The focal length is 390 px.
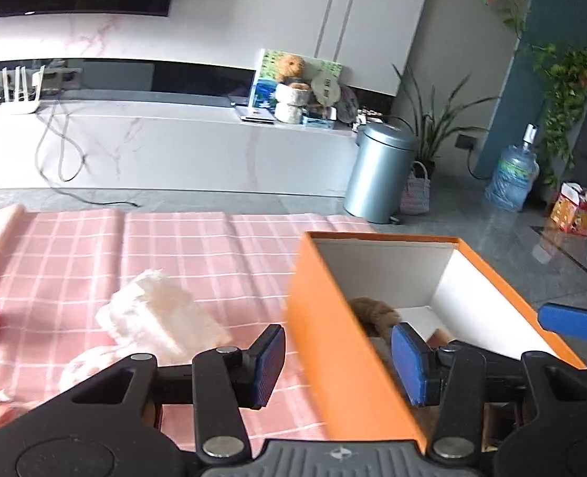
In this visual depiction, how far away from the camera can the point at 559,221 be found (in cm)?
221.2

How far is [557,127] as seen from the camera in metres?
2.083

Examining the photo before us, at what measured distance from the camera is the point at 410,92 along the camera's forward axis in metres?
1.906

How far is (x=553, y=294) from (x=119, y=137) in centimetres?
191.8

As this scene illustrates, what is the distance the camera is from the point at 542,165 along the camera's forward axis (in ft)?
7.387

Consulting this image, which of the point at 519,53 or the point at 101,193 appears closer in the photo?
the point at 101,193

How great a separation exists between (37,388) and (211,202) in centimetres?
130.8

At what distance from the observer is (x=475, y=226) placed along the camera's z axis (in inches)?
74.20

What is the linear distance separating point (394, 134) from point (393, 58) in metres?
0.545

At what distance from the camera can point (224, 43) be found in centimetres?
153.0

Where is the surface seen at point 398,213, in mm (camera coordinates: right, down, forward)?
(494, -121, 1797)

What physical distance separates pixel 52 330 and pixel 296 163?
1409 millimetres

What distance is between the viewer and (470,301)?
0.436 metres

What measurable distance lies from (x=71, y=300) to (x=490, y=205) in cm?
236.3

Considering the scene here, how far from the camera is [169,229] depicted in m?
0.561

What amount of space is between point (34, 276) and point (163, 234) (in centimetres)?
20.1

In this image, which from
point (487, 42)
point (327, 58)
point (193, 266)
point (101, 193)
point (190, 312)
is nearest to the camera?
point (190, 312)

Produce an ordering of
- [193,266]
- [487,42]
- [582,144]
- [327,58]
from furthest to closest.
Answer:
[582,144] → [487,42] → [327,58] → [193,266]

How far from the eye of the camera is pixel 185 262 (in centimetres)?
50.0

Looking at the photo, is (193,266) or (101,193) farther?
(101,193)

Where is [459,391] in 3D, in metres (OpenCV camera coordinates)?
(0.035, 0.033, 0.074)

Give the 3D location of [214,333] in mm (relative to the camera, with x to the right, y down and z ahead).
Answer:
(-78, 92, 370)

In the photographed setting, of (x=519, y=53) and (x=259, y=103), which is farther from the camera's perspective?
(x=519, y=53)
